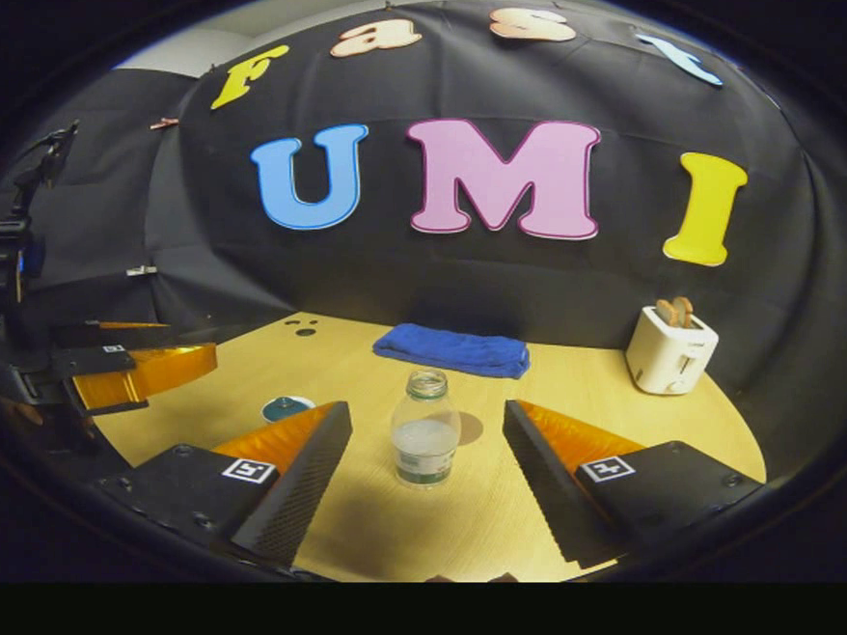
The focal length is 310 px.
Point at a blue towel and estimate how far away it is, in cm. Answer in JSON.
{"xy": [491, 356], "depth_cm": 55.6}
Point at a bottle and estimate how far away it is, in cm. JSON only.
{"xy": [427, 416], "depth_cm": 22.4}
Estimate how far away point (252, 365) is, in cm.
53.2
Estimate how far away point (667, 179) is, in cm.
39.9
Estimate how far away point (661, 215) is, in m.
0.43
